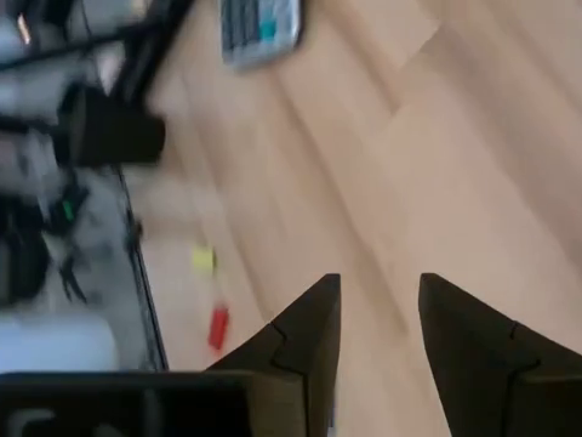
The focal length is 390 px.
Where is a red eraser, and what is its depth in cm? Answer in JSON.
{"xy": [221, 316], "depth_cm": 40.9}
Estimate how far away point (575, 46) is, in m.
0.213
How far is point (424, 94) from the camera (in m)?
0.272
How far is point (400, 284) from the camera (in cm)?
27.5
